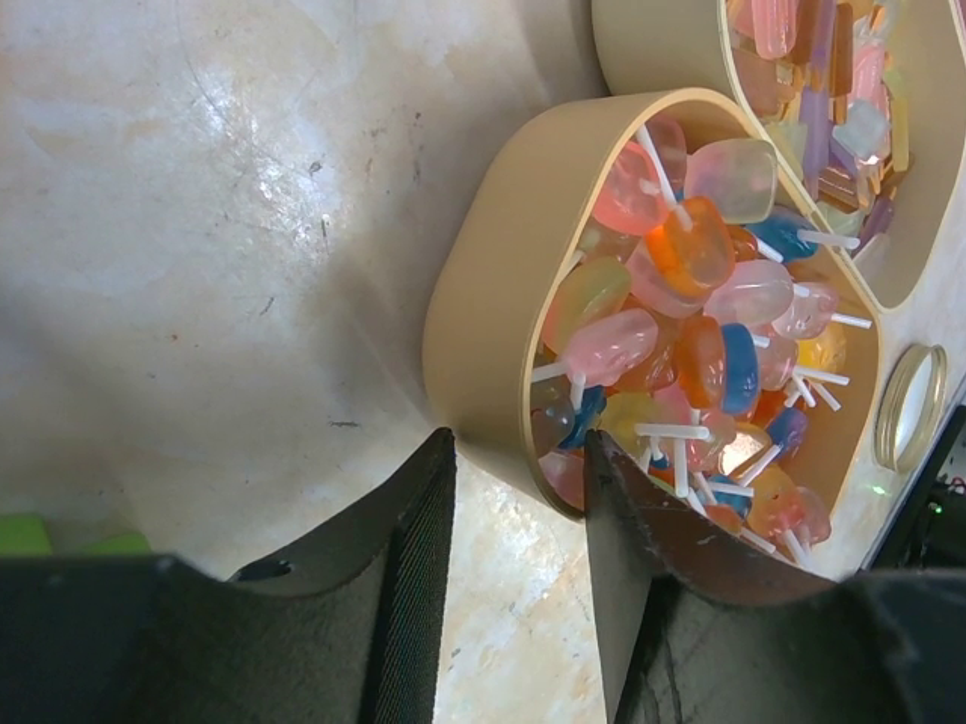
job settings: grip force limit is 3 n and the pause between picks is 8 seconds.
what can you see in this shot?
tan containers of colourful lollipop and popsicle shaped pieces, a round gold-rimmed item, some bright green bits at the edge and dark gripper jaws, all over a pale mottled surface.
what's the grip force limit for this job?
the grip force limit is 3 n.
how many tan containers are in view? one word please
two
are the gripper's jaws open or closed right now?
open, with a gap between
